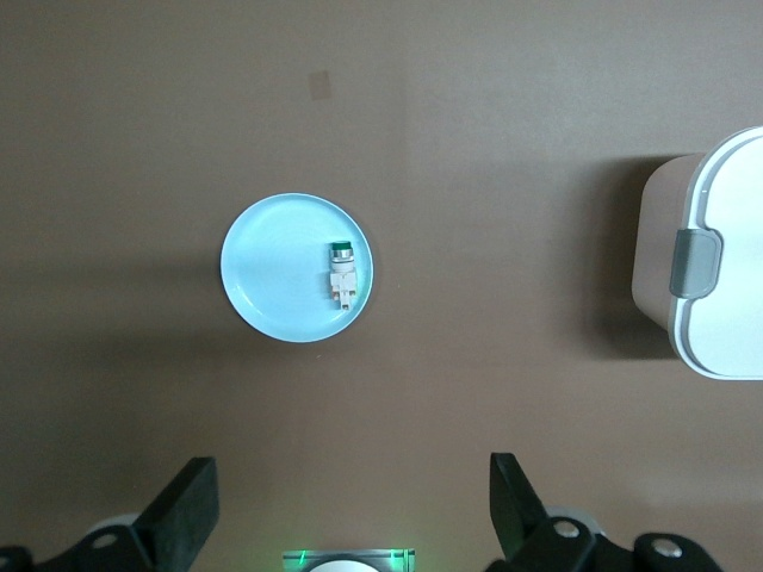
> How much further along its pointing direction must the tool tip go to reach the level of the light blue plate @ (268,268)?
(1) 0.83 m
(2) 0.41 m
(2)
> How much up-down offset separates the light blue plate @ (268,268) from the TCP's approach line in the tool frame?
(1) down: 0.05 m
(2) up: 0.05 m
(2)
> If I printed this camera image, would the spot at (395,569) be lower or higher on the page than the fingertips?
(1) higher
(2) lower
(2)
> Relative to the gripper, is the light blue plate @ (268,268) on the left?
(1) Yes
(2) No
(1)
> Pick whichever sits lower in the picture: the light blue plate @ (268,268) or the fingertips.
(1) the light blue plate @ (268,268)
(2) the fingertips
(2)
